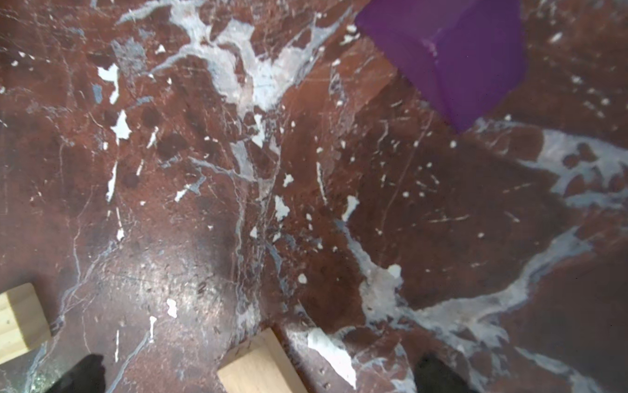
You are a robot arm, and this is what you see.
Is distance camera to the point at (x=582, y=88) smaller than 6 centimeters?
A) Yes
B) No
B)
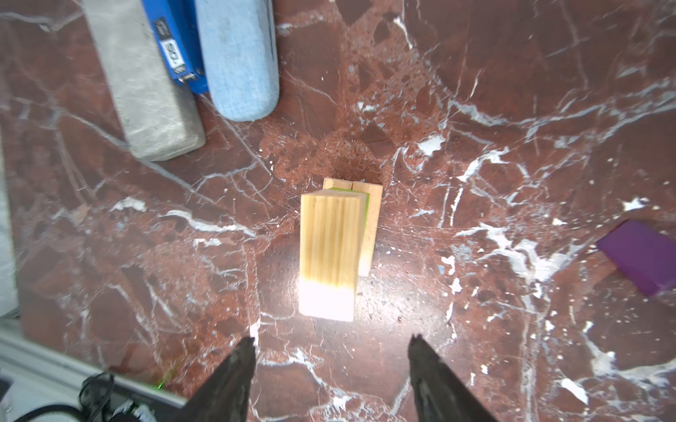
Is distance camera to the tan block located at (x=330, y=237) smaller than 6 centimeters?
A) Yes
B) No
B)
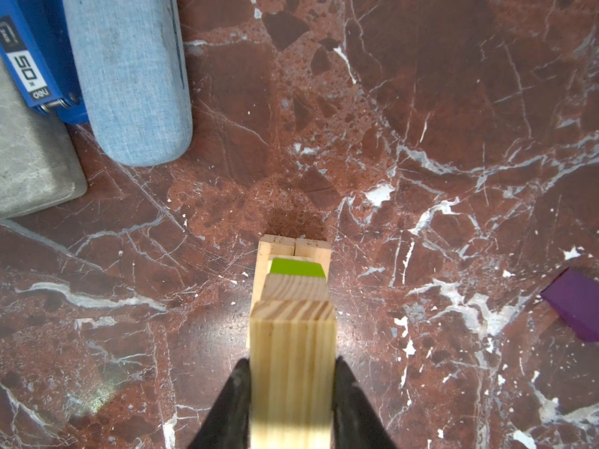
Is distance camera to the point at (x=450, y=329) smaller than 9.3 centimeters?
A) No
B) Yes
A)
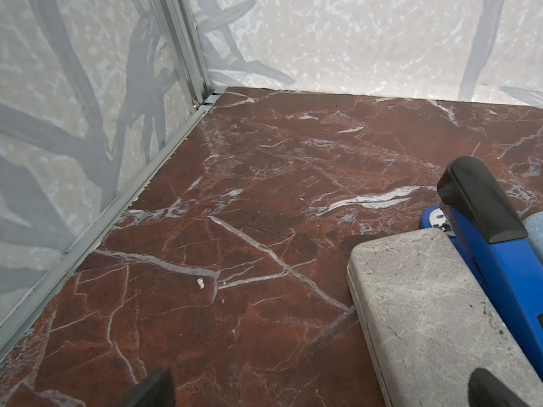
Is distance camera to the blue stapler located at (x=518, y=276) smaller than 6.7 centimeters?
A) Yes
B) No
B)
